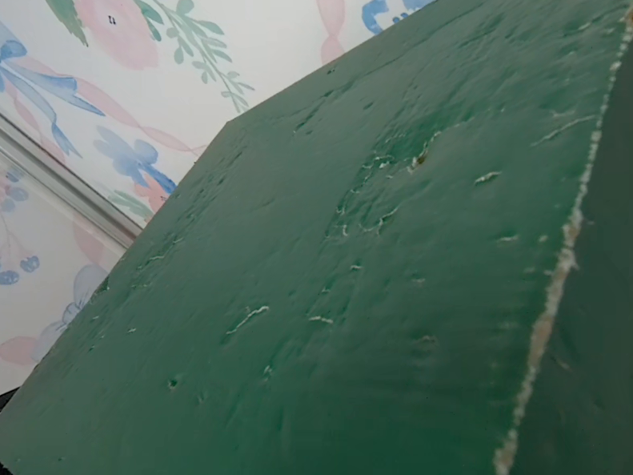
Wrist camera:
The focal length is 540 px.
**Question:** What's the distance from my viewpoint to pixel (366, 17) in centimetres? Round it. Return JSON.
**Answer:** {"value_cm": 38}

**Question:** What's the distance from my viewpoint to pixel (31, 26) in centimetres? Round it. Return JSON.
**Answer:** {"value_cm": 61}

**Question:** What's the distance from my viewpoint to pixel (514, 211) in centimetres? Round it. Return JSON.
**Answer:** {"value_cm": 13}

**Question:** What's the distance from my viewpoint to pixel (381, 28) in centimetres? Round it. Return JSON.
**Answer:** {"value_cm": 38}

**Question:** What's the distance from my viewpoint to pixel (161, 55) in centimetres? Round it. Return JSON.
**Answer:** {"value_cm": 54}

**Question:** What's the distance from my viewpoint to pixel (6, 129) in centimetres? Round it. Return JSON.
**Answer:** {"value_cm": 79}

